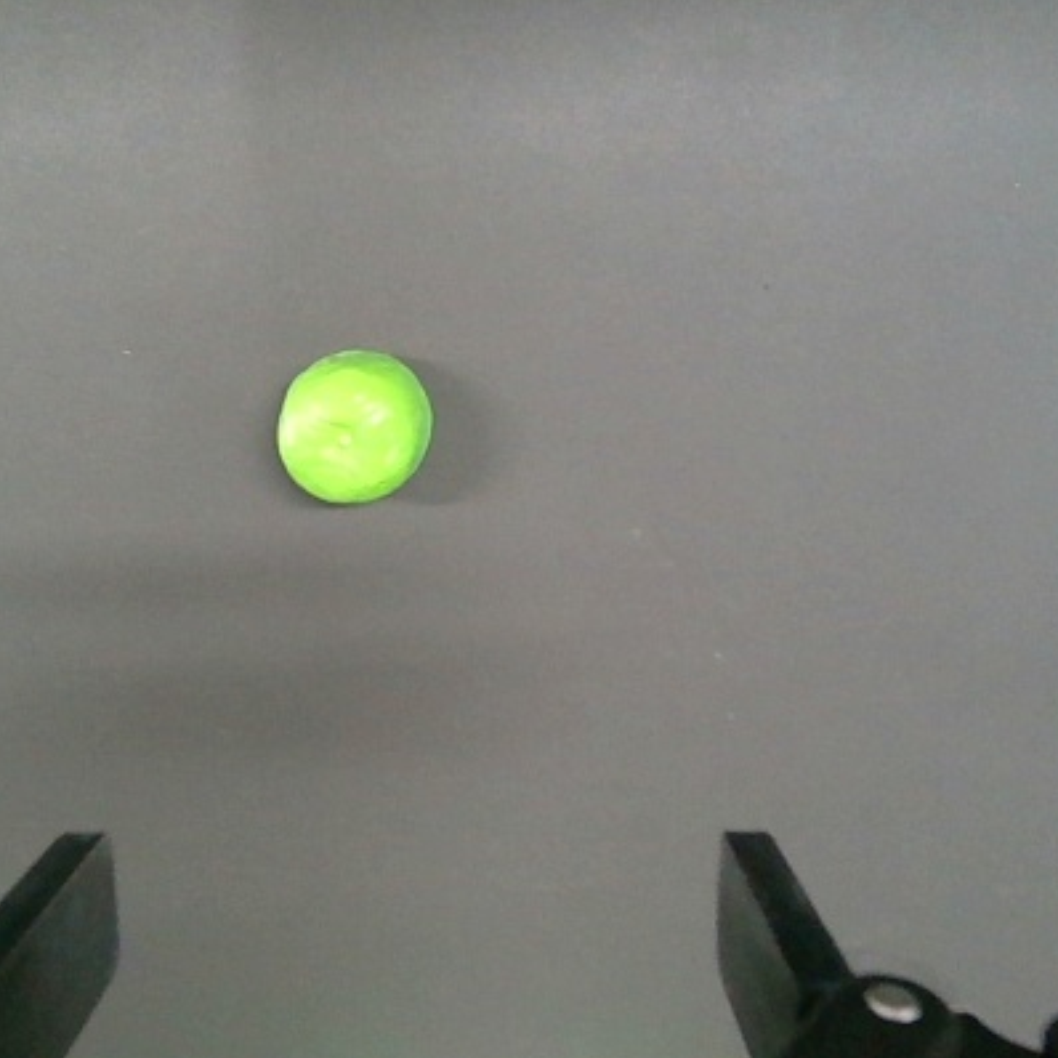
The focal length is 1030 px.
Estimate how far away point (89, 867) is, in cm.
14.2
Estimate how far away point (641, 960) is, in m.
0.636
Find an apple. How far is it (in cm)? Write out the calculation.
Location: (354, 426)
Endpoints: (277, 426), (431, 426)
Size in pixels = 431 - 277 = 154 px
Real size: about 7.6 cm
Distance = focal length * real size / size in pixels = 1030 * 7.6 / 154 = 50.8 cm
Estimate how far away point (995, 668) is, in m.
0.583
